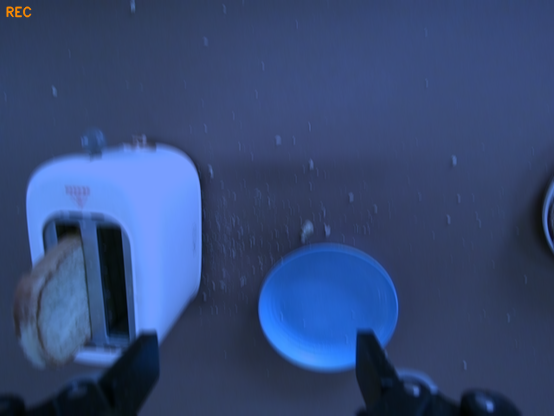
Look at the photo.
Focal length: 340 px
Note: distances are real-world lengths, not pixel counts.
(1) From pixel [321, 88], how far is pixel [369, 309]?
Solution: Approx. 12.4 inches.
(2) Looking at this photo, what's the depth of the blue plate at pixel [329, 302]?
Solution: Approx. 19.5 inches.
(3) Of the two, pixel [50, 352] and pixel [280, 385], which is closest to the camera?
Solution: Pixel [50, 352].
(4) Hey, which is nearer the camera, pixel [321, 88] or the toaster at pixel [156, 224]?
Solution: The toaster at pixel [156, 224].
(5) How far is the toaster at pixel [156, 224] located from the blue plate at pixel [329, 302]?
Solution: Approx. 11.1 inches.
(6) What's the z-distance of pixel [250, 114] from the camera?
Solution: Approx. 17.2 inches.
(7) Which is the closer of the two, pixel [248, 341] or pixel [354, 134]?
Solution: Pixel [354, 134].
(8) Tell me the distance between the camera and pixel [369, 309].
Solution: Approx. 19.3 inches.
